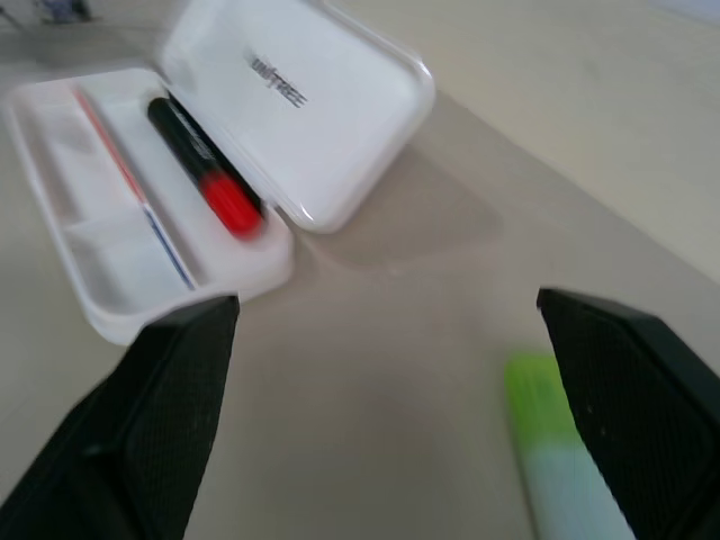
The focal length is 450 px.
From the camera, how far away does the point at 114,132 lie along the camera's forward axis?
27.4cm

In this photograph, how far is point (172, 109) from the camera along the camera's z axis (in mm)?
273

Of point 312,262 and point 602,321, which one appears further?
point 312,262

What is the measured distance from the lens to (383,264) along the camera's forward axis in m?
0.228

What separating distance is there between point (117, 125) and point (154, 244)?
0.111m

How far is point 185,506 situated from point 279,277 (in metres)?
0.148

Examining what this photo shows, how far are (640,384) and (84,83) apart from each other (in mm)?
342

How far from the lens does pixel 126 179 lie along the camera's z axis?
0.799ft

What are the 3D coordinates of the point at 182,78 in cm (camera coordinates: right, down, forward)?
(-11.3, -12.7, 29.1)

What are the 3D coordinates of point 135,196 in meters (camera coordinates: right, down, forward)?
(-0.118, -0.040, 0.238)

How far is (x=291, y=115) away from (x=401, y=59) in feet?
0.212

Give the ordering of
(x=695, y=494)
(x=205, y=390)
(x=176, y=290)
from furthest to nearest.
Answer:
(x=176, y=290)
(x=205, y=390)
(x=695, y=494)

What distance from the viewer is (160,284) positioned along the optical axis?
206 millimetres

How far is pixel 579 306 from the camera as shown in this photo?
85 millimetres

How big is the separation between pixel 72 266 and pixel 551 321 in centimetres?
19.8

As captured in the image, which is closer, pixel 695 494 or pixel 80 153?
pixel 695 494

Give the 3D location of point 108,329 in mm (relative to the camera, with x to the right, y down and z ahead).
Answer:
(-100, 24, 179)

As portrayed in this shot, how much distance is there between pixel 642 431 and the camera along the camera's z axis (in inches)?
2.60

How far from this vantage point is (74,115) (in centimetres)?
27.7

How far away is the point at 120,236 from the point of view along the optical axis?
22.1cm

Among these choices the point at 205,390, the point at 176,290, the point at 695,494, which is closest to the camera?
the point at 695,494
